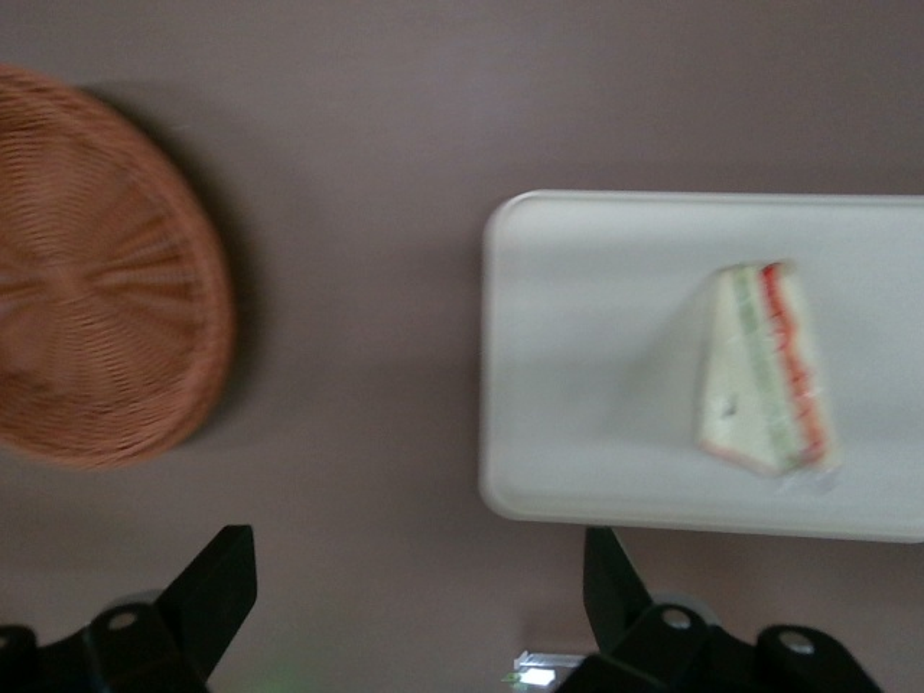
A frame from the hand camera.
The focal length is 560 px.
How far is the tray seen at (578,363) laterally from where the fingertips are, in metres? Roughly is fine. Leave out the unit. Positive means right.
0.10

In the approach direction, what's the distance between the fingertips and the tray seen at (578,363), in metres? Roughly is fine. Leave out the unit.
0.27

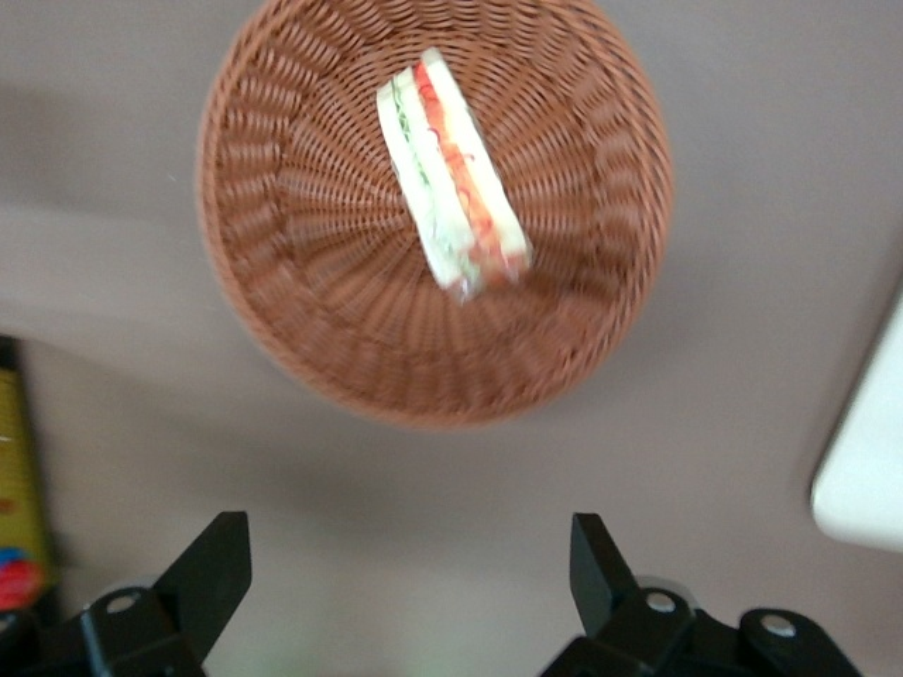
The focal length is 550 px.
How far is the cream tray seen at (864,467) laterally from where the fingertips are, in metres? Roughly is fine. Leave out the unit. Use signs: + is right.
0.33

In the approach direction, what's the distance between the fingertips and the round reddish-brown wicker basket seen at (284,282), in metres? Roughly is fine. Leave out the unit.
0.24

